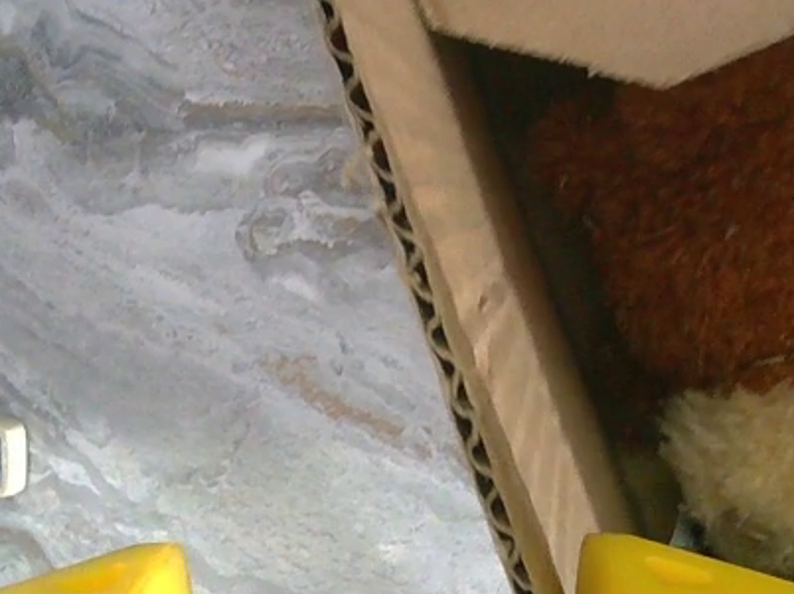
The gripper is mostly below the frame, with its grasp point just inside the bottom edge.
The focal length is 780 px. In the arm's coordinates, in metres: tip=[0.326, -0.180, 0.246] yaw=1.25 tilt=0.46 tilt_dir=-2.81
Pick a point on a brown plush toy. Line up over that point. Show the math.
Brown plush toy: pixel (789, 237)
Going straight down, the gripper lands at: (543, 330)
Offset right in the image ~ 0.069 m
Offset up in the image ~ 0.039 m
Image right, in the arm's axes = (cos(yaw), sin(yaw)) = (cos(1.25), sin(1.25)) = (0.315, 0.949)
Image up, in the arm's axes = (-sin(yaw), cos(yaw)) = (-0.949, 0.315)
Move = offset right * image right + offset up * image up = 0.069 * (0.315, 0.949) + 0.039 * (-0.949, 0.315) = (-0.015, 0.078) m
New position = tip + move = (0.326, -0.180) + (-0.015, 0.078) = (0.311, -0.102) m
Length of the move = sqrt((-0.015)**2 + 0.078**2) = 0.079 m
Lined up already (within 0.02 m)? 0.079 >= 0.02, so no
